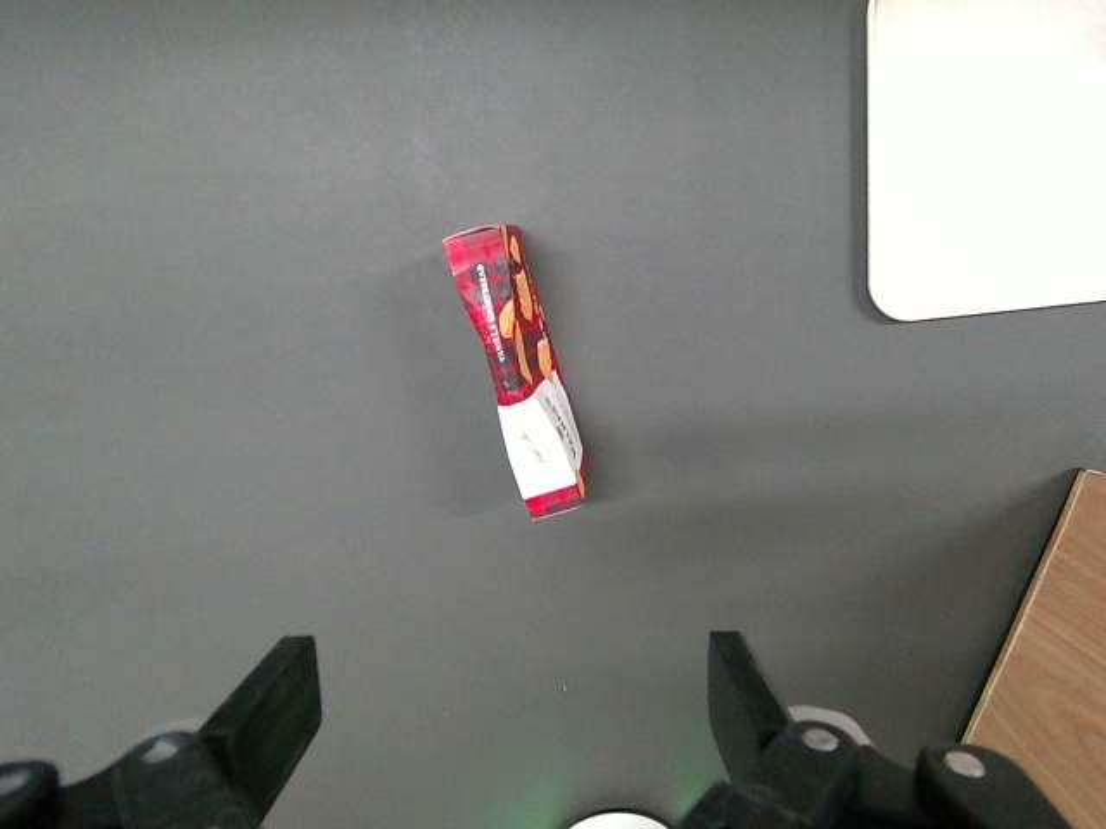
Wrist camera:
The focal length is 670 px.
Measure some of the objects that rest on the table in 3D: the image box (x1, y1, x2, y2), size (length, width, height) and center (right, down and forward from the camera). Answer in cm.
red snack packet: [442, 225, 586, 518], [21.2, 5.0, 10.0], [-2.2, -3.7, 52.3] cm

